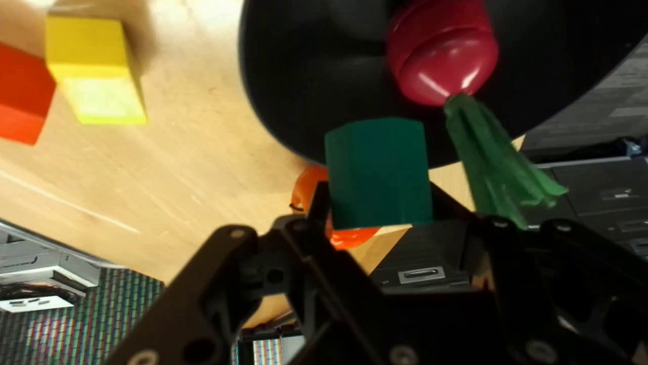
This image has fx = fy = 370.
Input: If the orange block at (28, 85) gets picked up only if it is not closer to the camera than the green block at (376, 151), does the orange block at (28, 85) get picked up?
Output: yes
Input: Bucketing x into two bins where bin 0 is the left half, which does the orange block at (28, 85) fall in, column 1 or column 0?
Output: column 0
Input: Sliding the green block at (376, 151) straight sideways in the image until it meets the orange block at (28, 85), which direction would it travel: right or left?
Output: left
Input: With equal real widths, which would appear wider in the image: the green block at (376, 151) or the orange block at (28, 85)?
Output: the green block
